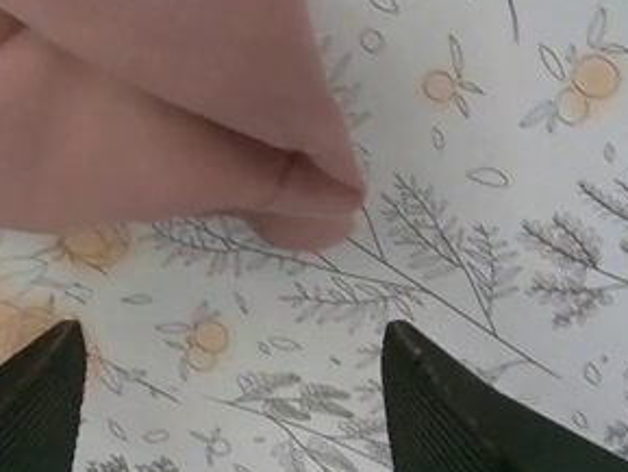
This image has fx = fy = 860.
- Is distance camera to pixel [520, 122] smaller than 47 cm? Write 1 for yes and 0 for no.
- 1
- How far are pixel [246, 192] and pixel [344, 29] from each other, in cm? No need to be exact.
- Approximately 6 cm.
- Give the depth of pixel [344, 29] relative to the camera. [cm] No need to be exact.
- Approximately 23 cm.
- Would you say pixel [476, 368] or pixel [246, 192] is farther from the camera?
- Pixel [476, 368].
